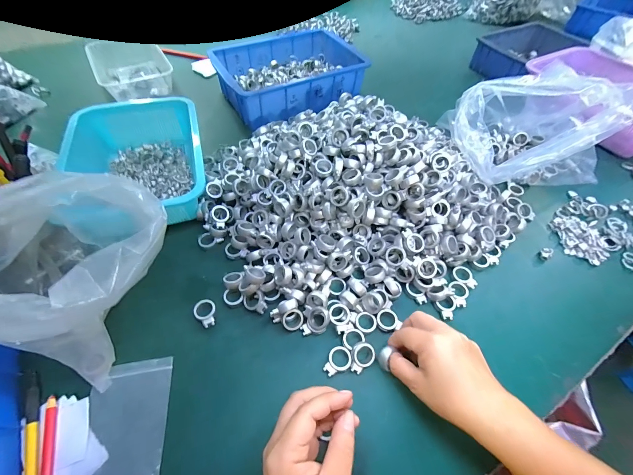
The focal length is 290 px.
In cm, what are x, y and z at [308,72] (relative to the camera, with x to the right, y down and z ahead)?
(-1.8, -38.5, 66.8)

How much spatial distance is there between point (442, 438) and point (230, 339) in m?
0.251

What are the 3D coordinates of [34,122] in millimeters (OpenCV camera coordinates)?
(-583, -237, 593)

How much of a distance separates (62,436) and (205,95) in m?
0.627

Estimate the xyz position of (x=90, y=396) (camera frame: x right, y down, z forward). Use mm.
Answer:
(-240, 169, 305)

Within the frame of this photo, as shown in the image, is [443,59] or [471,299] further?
[443,59]

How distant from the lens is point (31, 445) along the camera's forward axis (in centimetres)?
28.0

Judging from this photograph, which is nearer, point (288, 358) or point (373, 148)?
point (288, 358)

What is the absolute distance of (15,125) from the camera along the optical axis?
0.565 m

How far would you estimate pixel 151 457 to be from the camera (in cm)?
28.0

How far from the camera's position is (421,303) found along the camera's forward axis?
0.376 m

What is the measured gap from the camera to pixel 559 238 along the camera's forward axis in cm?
44.8

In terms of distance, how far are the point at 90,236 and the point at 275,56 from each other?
22.09 inches

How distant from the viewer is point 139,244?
287mm

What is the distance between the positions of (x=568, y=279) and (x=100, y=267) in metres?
0.578

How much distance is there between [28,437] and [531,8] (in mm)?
1504

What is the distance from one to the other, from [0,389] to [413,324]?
42.3 cm

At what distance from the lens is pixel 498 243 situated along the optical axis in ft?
1.426

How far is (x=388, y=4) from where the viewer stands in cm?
102.6

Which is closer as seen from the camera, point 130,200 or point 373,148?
point 130,200

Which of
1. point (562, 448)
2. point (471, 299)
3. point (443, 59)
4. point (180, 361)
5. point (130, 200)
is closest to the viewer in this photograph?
point (562, 448)

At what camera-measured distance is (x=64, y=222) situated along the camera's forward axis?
12.84 inches

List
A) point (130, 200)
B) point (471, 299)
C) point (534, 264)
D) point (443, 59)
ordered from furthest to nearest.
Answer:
point (443, 59) → point (534, 264) → point (471, 299) → point (130, 200)
